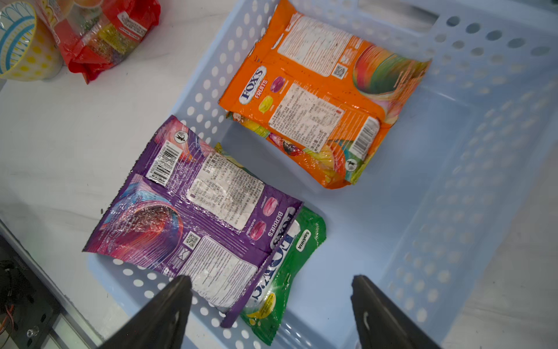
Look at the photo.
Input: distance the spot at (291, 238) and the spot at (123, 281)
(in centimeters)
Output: 16.0 centimeters
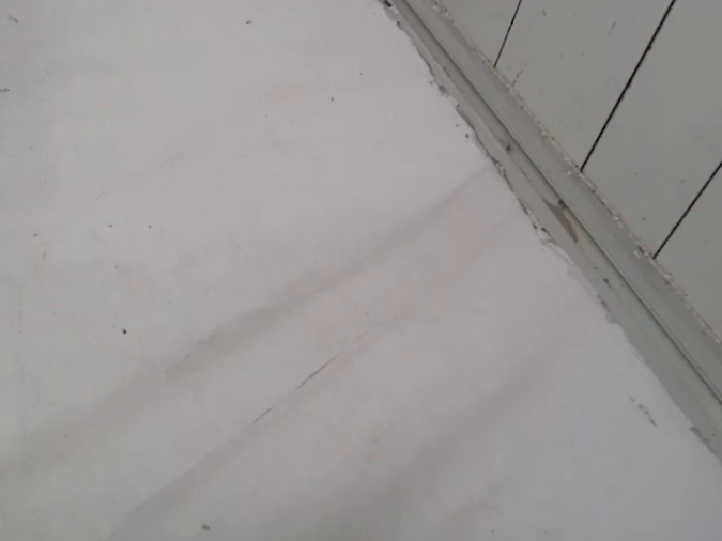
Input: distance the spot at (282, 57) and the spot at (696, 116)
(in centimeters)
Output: 16.4 centimeters
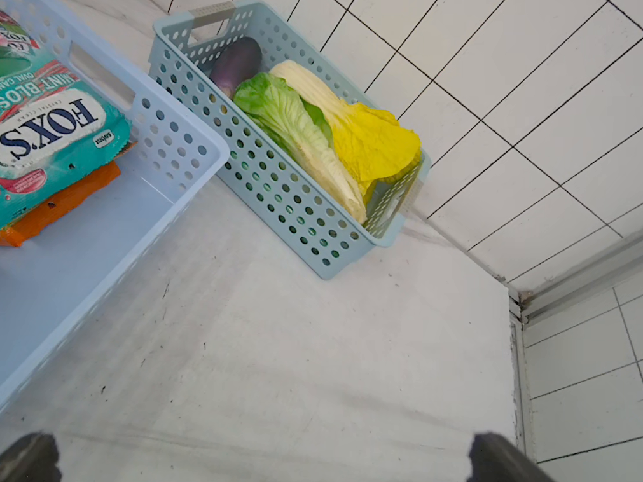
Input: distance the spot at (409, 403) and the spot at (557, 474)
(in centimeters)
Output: 22.7 centimeters
